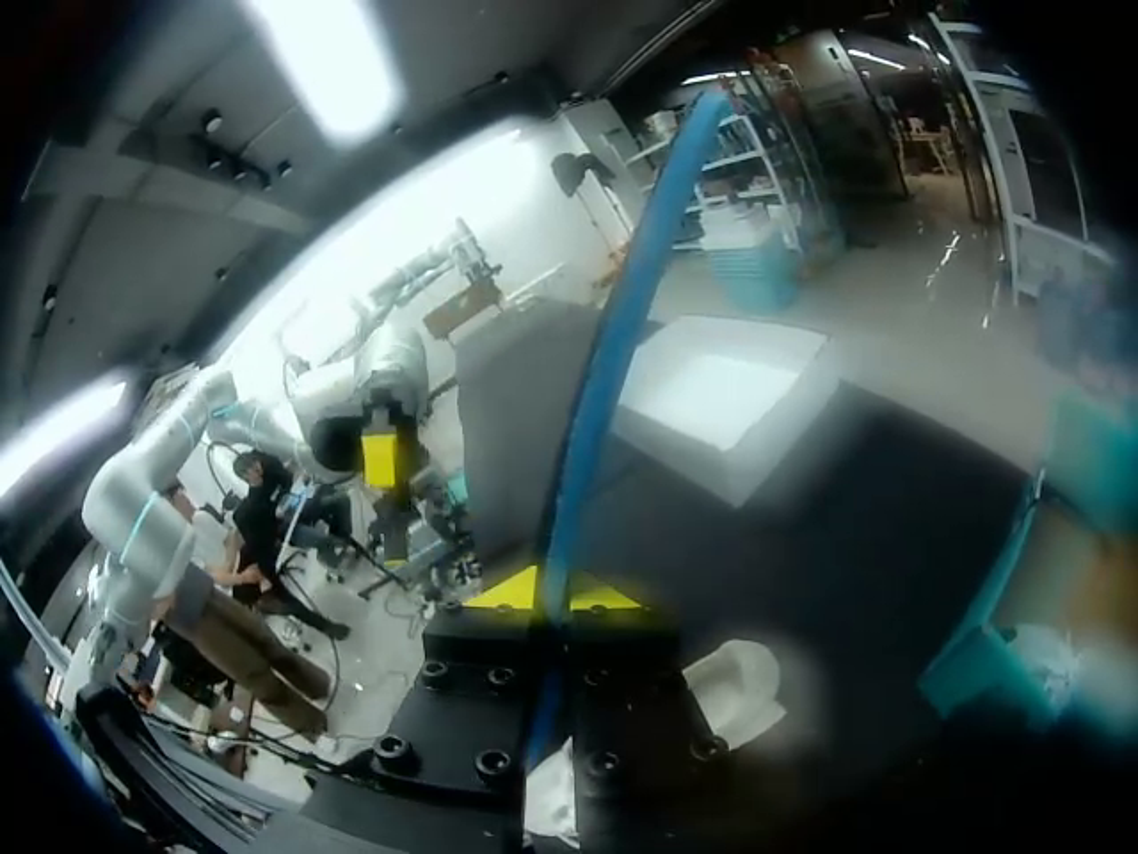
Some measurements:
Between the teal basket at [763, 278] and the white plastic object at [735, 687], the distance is ninety-eight inches.
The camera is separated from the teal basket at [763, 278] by eighty-one inches.
